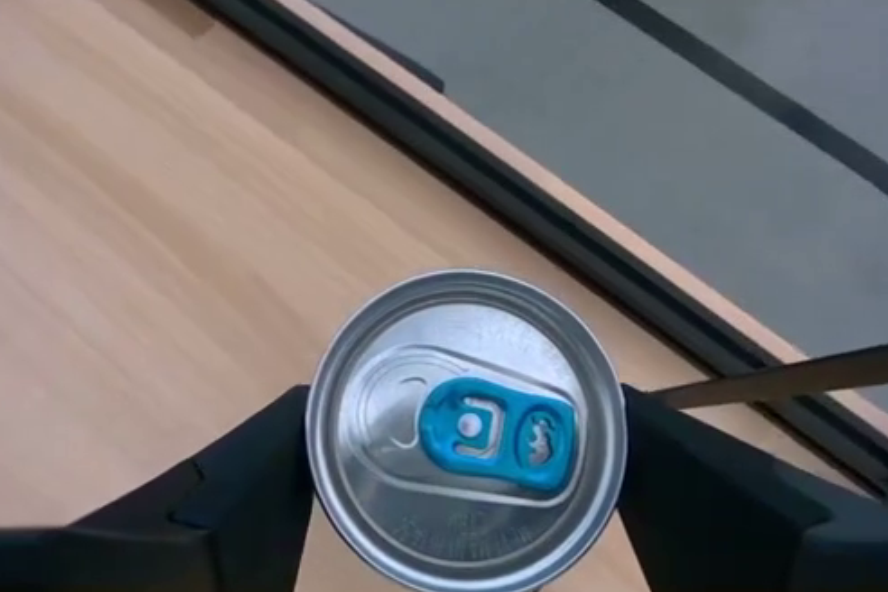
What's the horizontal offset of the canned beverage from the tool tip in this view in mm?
2 millimeters to the left.

